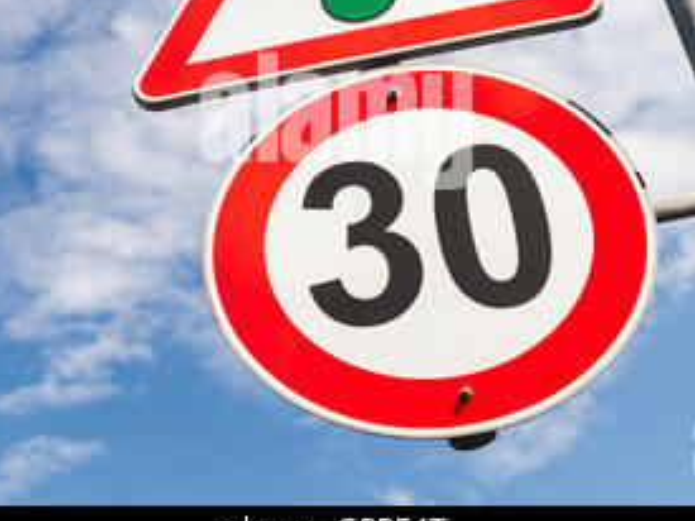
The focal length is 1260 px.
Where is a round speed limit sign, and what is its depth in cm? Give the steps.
Pixel: (428, 254)
Opposite edges: (205, 264), (650, 239)
Span in the image = √((650 − 205)² + (264 − 239)²) = 446 px
Actual span ≈ 64.2 cm
Distance = focal length × actual span / span in the image = 1260 × 64.2 / 446 = 181.4 cm
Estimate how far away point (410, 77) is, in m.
1.983
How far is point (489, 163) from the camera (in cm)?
188.5
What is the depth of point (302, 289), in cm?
180.5
